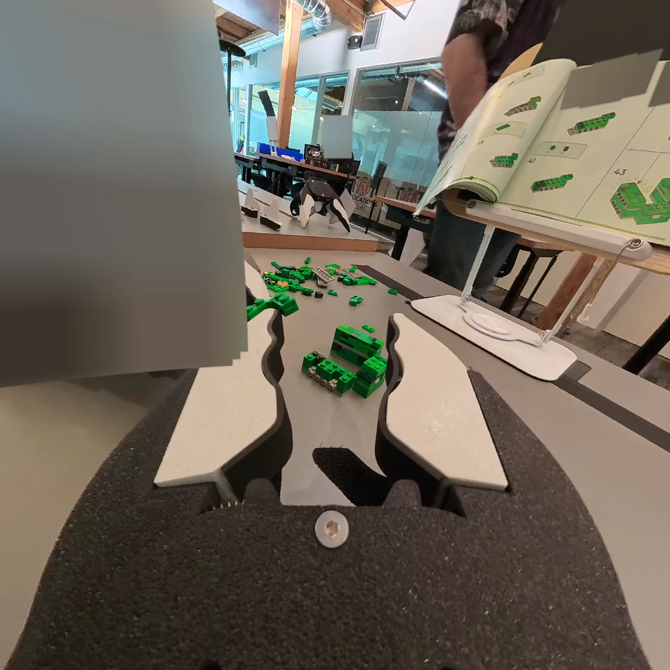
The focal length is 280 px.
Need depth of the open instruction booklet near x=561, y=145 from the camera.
approximately 35.1 cm
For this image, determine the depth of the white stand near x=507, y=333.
approximately 42.8 cm
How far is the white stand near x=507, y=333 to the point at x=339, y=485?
approximately 37.5 cm
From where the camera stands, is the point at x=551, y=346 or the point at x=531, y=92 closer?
the point at x=531, y=92
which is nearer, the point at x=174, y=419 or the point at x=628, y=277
the point at x=174, y=419
